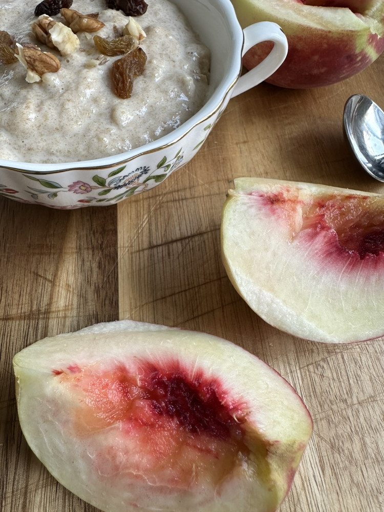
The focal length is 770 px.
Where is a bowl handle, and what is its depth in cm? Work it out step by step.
Position in the image: (269, 61)
Edge pixels: (232, 97), (274, 23)
Apparent size = √((274 - 232)² + (97 - 23)²) = 85 px
True size ≈ 2.8 cm
Distance from the camera = focal length × true size / apparent size = 770 × 2.8 / 85 = 25.4 cm
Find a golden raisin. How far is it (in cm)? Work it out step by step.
Position in the image: (128, 71)
Edge pixels: (117, 95), (139, 47)
Apparent size = √((139 - 117)² + (95 - 47)²) = 53 px
True size ≈ 1.7 cm
Distance from the camera = focal length × true size / apparent size = 770 × 1.7 / 53 = 24.7 cm
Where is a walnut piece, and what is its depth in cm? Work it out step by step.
Position in the image: (55, 35)
Edge pixels: (34, 22), (77, 48)
Apparent size = √((77 - 34)² + (48 - 22)²) = 50 px
True size ≈ 1.6 cm
Distance from the camera = focal length × true size / apparent size = 770 × 1.6 / 50 = 24.6 cm
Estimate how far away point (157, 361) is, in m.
0.224
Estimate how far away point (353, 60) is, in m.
0.281
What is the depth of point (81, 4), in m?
0.270
